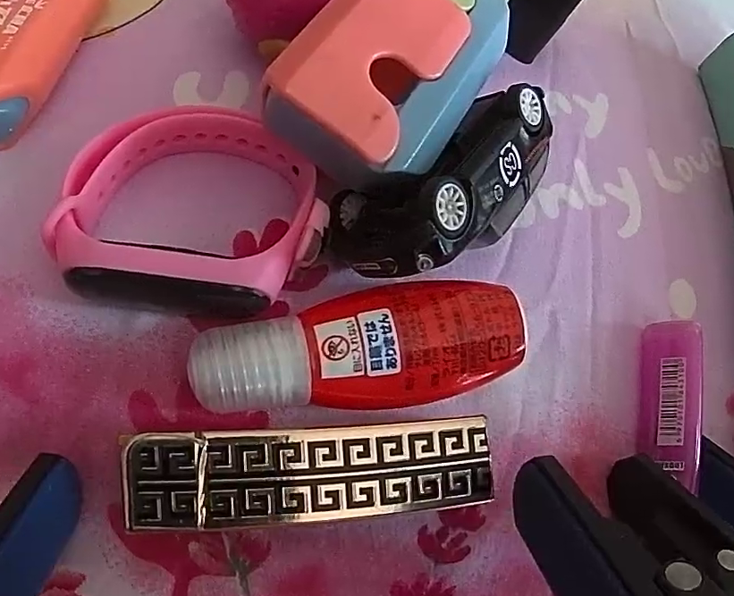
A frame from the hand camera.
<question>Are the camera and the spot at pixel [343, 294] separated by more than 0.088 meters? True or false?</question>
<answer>True.</answer>
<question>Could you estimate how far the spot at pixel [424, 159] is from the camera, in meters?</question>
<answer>I'd say 0.119 meters.</answer>
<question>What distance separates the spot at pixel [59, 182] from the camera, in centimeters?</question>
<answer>That's 11.9 centimeters.</answer>
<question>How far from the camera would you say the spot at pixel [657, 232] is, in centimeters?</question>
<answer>Looks like 17.3 centimeters.</answer>
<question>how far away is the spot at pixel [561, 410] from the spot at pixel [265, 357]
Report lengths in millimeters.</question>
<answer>83 millimeters or so.</answer>
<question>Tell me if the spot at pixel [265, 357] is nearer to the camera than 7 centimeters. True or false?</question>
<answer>False.</answer>
